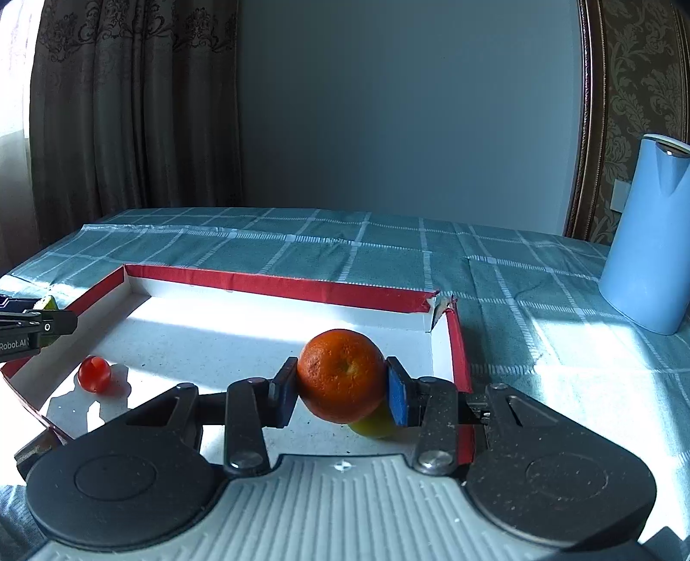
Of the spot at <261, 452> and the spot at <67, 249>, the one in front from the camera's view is the spot at <261, 452>.
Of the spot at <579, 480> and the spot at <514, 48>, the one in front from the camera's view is the spot at <579, 480>.
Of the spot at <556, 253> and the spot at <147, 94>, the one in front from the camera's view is the spot at <556, 253>.
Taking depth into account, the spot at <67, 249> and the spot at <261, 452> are 626 millimetres apart.
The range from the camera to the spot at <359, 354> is 124 millimetres.
